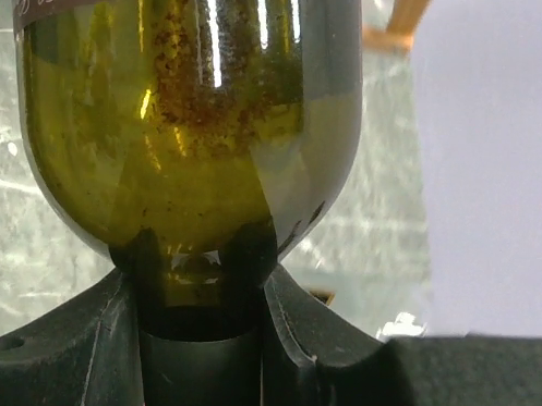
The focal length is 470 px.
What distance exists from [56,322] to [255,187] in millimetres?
44

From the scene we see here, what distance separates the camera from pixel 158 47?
79 millimetres

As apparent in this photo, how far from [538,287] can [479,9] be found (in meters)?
0.373

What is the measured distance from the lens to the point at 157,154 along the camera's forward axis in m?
0.083

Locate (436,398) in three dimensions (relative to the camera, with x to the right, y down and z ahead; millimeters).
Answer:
(11, 13, 32)

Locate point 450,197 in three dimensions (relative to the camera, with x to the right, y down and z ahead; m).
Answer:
(0.257, -0.008, 0.711)

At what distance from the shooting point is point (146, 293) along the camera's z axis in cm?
9.8

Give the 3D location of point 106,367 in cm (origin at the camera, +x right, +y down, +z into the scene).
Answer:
(-3.0, 3.0, 8.4)

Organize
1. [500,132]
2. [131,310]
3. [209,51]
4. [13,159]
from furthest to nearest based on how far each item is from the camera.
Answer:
[500,132] > [13,159] > [131,310] > [209,51]

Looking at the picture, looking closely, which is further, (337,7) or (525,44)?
(525,44)

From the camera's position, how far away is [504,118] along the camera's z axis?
645 millimetres

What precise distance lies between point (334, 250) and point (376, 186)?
12.1 cm

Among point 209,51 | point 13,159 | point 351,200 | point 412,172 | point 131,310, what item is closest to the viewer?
point 209,51

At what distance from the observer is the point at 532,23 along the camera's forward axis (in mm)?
605

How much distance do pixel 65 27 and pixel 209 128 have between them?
32mm

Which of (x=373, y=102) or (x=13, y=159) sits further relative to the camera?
(x=373, y=102)

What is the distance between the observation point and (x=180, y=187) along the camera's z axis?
3.36 inches

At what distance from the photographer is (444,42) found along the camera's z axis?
67.7cm

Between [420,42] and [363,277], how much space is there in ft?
1.136

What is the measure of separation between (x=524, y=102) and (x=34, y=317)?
61.0 cm

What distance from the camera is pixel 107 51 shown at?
7.9cm

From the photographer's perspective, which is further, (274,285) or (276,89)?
(274,285)

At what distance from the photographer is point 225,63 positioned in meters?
0.082
